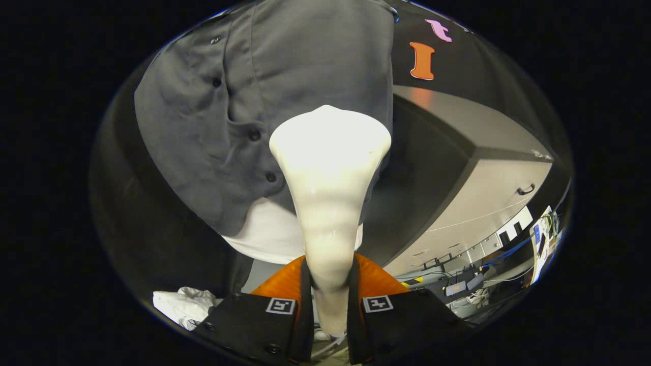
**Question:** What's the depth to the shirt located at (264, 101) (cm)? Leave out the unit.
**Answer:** 19.0

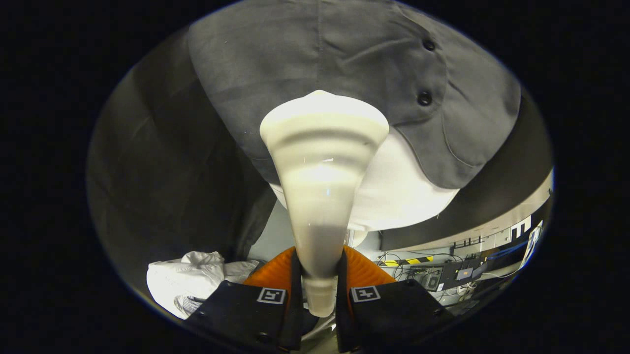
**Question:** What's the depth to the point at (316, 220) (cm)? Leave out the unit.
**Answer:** 11.0

